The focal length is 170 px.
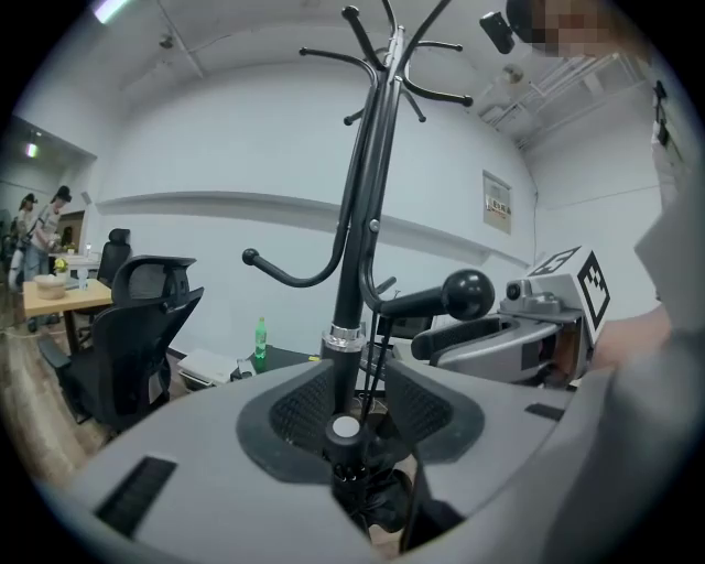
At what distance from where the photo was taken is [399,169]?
3.410 ft

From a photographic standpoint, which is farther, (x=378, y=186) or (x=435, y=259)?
(x=435, y=259)

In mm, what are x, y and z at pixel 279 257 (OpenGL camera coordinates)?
(-537, 161, -1103)

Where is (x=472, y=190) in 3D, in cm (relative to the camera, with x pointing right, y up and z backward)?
(98.0, 76.0, -113.2)

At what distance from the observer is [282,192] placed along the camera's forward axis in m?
0.962

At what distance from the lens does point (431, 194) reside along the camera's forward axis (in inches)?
42.57

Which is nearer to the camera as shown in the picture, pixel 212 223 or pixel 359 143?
pixel 359 143

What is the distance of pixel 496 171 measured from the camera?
1171 millimetres

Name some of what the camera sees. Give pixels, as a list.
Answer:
- folded black umbrella [345,432]

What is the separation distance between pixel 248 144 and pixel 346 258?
4.751 feet

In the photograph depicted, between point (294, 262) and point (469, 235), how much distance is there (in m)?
1.350

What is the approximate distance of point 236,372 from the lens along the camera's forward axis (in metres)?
0.646

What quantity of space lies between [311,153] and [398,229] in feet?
2.729

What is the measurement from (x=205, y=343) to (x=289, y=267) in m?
0.989

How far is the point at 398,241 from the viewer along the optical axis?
120.6 centimetres

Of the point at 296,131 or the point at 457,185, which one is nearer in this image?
the point at 296,131

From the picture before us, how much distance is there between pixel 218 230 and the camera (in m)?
1.031

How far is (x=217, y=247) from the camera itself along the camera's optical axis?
40.83 inches
